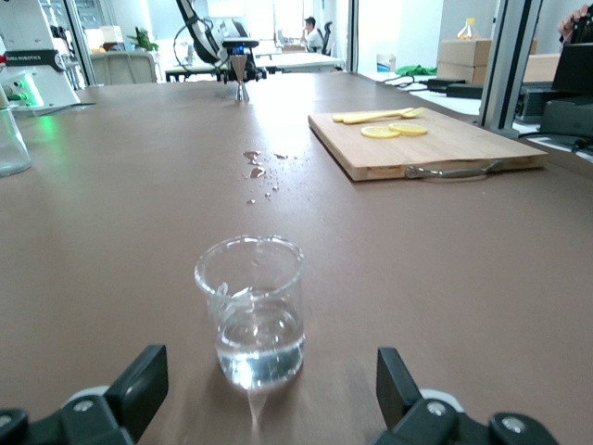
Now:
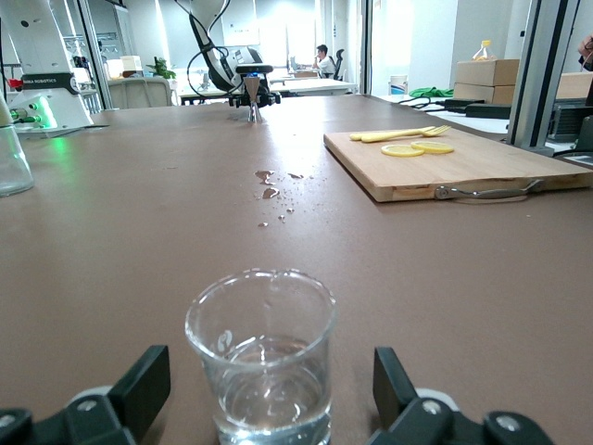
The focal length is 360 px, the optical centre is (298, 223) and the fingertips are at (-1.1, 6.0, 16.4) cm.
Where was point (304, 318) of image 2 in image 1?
[282, 272]
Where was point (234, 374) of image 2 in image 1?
[231, 313]
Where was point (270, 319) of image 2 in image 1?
[257, 274]
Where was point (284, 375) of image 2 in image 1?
[268, 317]
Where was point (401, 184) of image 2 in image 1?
[375, 165]
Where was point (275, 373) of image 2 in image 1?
[261, 314]
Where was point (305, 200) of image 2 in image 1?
[289, 179]
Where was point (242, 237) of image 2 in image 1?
[232, 213]
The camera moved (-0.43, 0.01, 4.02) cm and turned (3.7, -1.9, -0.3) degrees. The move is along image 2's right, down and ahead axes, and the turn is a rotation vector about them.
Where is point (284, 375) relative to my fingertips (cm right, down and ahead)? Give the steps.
Match in image 1: (268, 317)
Lens distortion: small
With the camera's turn undone = (268, 317) rotated by (-3.7, 1.9, 0.3) degrees = (279, 342)
Disparity in y = 342 − 375 = -33 px
Pixels from centre = 342 − 223 = 119 px
Depth = (focal length × move down − pixels from centre × move ahead) ÷ disparity = (360 × 0.01 − 119 × 4.02) ÷ (-33) = (3.6 − 478.38) ÷ (-33) = -474.78 ÷ (-33) = 14.4 cm
Right of the camera = (x − centre x) × depth ÷ focal length = (284 − 298) × 14.4 ÷ 360 = -0.6 cm
Down from the camera = (y − centre y) × depth ÷ focal length = (375 − 223) × 14.4 ÷ 360 = 6.1 cm
Offset = (right, down, depth) − fingertips = (-0.6, 6.1, 14.4) − (-1.1, 6.0, 16.4) = (0.5, 0.1, -2.0) cm
If I closed now, would that point be between the fingertips? yes
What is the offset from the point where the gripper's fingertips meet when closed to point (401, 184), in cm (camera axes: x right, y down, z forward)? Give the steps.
Match in image 1: (375, 165)
Lens distortion: small
With the camera's turn undone = (375, 165) rotated by (-3.7, 1.9, 0.3) degrees = (387, 189)
Disparity in x = 387 − 401 = -14 px
Pixels from centre = 387 − 298 = 89 px
Depth = (focal length × move right − pixels from centre × move ahead) ÷ disparity = (360 × (-0.43) − 89 × 4.02) ÷ (-14) = (-154.8 − 357.78) ÷ (-14) = -512.58 ÷ (-14) = 36.6 cm
Right of the camera = (x − centre x) × depth ÷ focal length = (401 − 298) × 36.6 ÷ 360 = 10.5 cm
Down from the camera = (y − centre y) × depth ÷ focal length = (184 − 223) × 36.6 ÷ 360 = -4.0 cm
Offset = (right, down, depth) − fingertips = (10.5, -4.0, 36.6) − (-1.1, 6.0, 16.4) = (11.6, -10.0, 20.2) cm
If I closed now, would that point be between the fingertips? no
